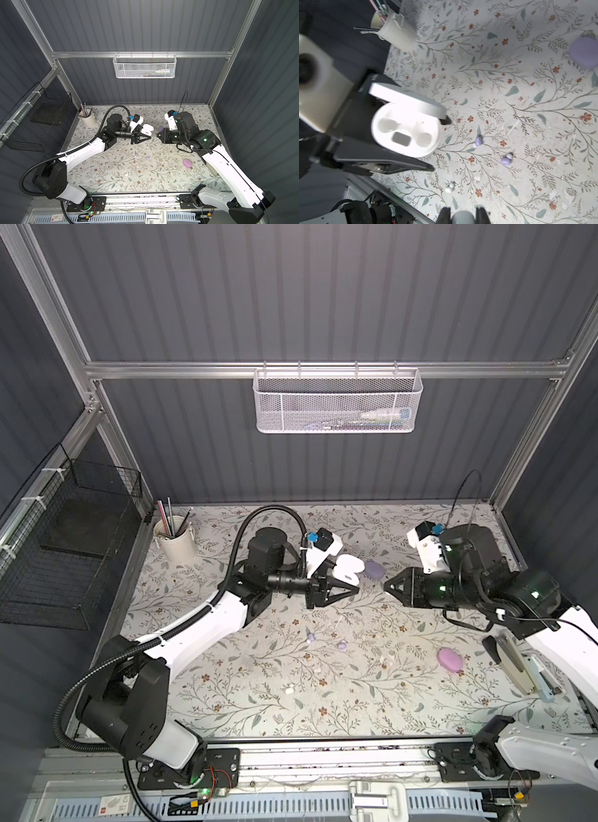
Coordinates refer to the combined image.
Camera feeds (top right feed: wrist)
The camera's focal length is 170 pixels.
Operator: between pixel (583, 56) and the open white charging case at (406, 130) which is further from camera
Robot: Pixel (583, 56), I'd say.
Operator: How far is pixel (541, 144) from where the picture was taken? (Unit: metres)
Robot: The depth is 0.320 m.
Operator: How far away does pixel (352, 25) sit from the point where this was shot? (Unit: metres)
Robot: The camera is 0.684 m from pixel (352, 25).
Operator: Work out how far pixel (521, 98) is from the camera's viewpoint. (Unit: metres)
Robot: 0.364 m, roughly.
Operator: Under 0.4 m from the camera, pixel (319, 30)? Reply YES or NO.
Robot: NO
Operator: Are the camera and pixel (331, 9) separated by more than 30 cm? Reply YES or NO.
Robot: YES
